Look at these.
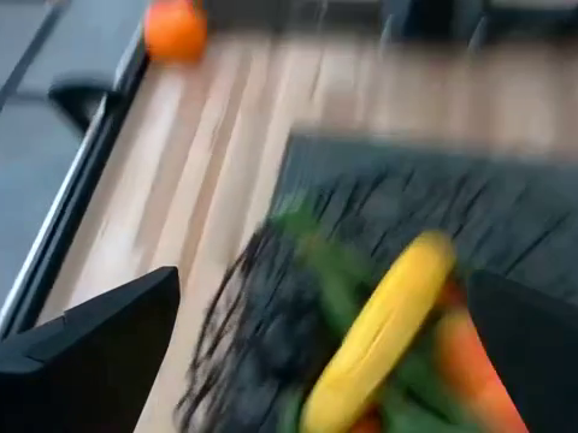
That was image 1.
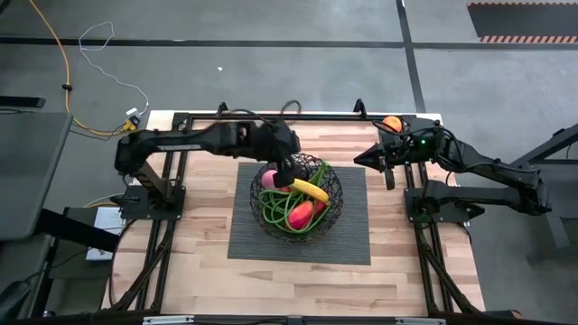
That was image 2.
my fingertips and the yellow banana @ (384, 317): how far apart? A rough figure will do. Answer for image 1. I'd put it at 160 millimetres.
